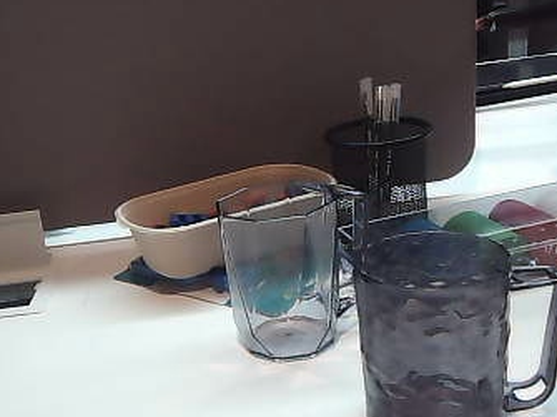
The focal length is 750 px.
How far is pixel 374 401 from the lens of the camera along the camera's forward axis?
40.1 centimetres

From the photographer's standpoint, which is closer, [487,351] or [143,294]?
[487,351]

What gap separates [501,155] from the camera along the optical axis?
891 millimetres

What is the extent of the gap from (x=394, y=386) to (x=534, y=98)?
85.4 cm

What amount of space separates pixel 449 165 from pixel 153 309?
0.328 meters

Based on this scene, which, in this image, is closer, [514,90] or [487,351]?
[487,351]

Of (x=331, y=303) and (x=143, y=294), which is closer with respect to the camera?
(x=331, y=303)

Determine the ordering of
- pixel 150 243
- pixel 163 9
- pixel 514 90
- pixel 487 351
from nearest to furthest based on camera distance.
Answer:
1. pixel 487 351
2. pixel 150 243
3. pixel 163 9
4. pixel 514 90

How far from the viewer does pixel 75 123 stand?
0.700m

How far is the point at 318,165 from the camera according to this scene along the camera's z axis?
73.2 cm

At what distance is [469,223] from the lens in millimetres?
591

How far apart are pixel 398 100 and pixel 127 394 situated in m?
0.373

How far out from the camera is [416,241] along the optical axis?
1.352ft

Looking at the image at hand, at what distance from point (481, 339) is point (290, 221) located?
0.138 metres

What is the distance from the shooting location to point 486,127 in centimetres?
102.5

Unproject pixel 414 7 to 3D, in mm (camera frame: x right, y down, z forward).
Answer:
(120, -177, 691)

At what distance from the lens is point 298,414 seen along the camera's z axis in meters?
0.436

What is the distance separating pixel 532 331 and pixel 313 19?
13.26 inches

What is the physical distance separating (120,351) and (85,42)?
11.74 inches

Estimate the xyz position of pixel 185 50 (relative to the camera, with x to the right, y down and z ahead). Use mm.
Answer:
(-84, -143, 686)

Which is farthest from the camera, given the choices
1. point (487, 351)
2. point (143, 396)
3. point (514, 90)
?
point (514, 90)

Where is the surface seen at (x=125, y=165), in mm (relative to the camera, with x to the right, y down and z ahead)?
(-147, -42, 718)

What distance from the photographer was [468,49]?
0.708m
